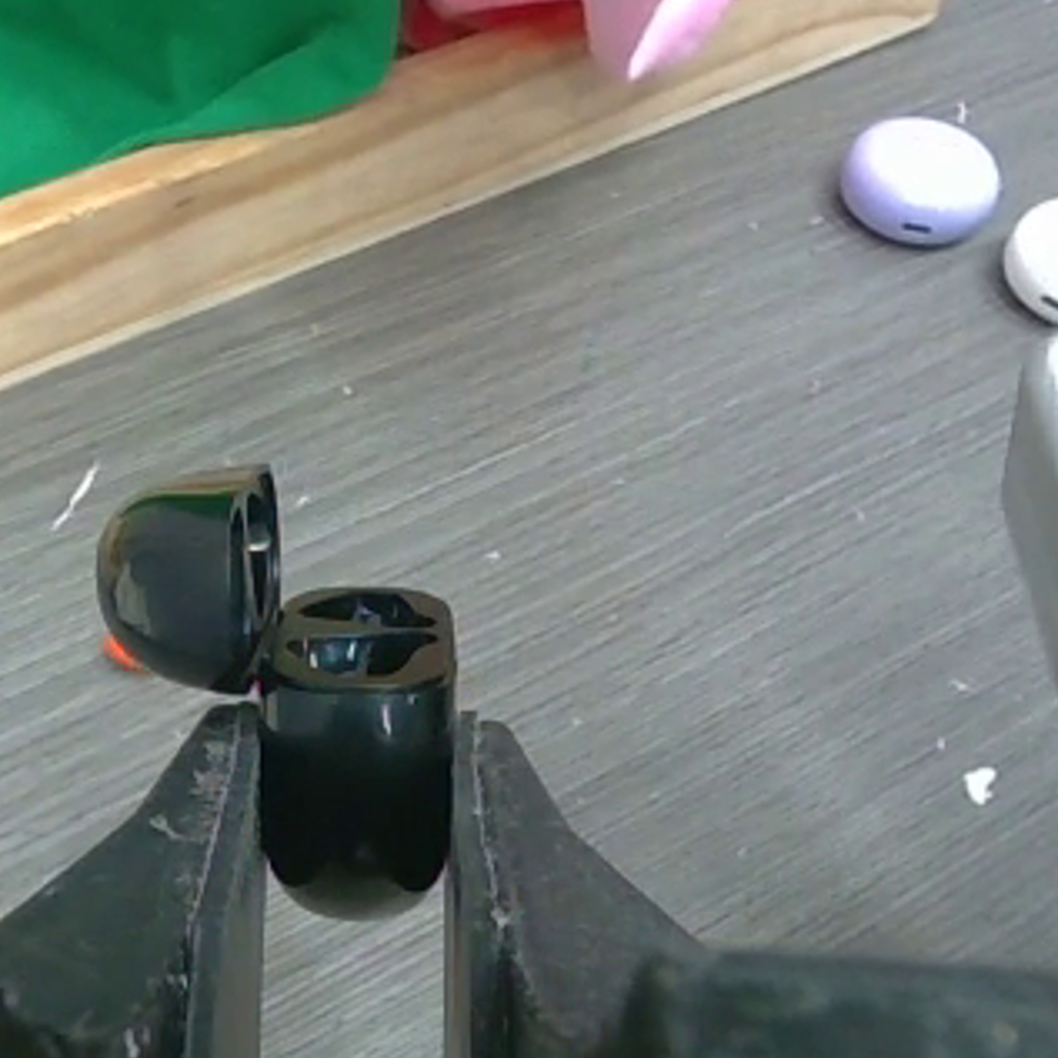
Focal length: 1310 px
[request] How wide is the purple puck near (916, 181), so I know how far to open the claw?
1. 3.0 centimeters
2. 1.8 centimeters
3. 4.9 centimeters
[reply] 3. 4.9 centimeters
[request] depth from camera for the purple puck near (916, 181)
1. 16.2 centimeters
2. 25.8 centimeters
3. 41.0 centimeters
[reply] 3. 41.0 centimeters
